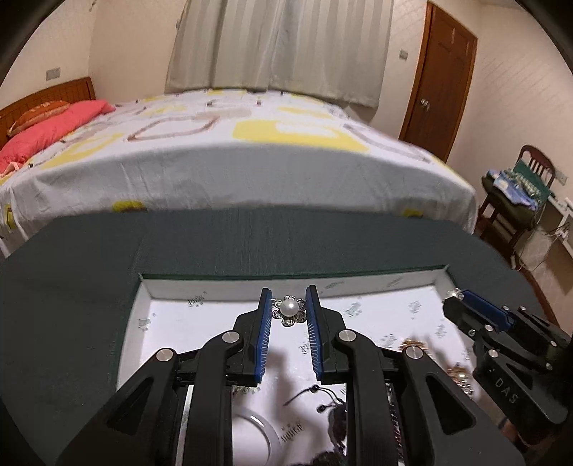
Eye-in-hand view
Report the depth value at pixel (438, 80). (Unit: mm)
~1294 mm.
For this image, determine the depth of pixel (307, 390). (Unit: mm)
~138 mm.
How much farther from the viewer is pixel (278, 89) than pixel (440, 175) (mm)?
~942 mm.
How far from the camera would you say pixel (407, 68) is (mm)?
~1268 mm.
How much distance separates the camera from pixel (329, 107) (mm)?
~1144 mm.
Distance of pixel (438, 80) relative to pixel (307, 390) (mm)?
~2435 mm.
Find the distance between pixel (440, 175) and pixel (278, 89). (Unit: mm)
~1403 mm.
